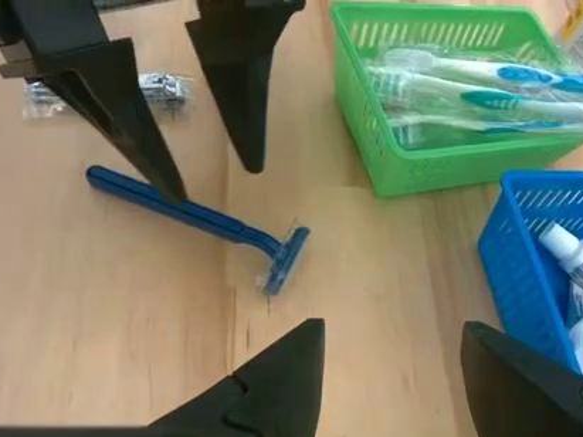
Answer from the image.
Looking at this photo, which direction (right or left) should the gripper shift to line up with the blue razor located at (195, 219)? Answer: Left.
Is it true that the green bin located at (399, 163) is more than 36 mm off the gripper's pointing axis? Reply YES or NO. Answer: NO.
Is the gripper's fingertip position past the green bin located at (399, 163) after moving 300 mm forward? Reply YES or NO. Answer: YES.
